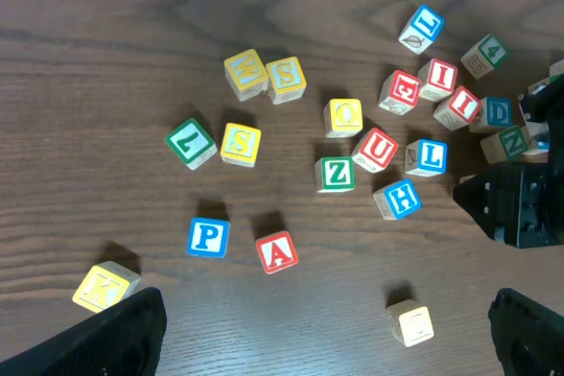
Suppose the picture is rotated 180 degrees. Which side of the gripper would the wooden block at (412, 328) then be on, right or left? left
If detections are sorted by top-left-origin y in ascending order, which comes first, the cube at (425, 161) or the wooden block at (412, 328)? the cube
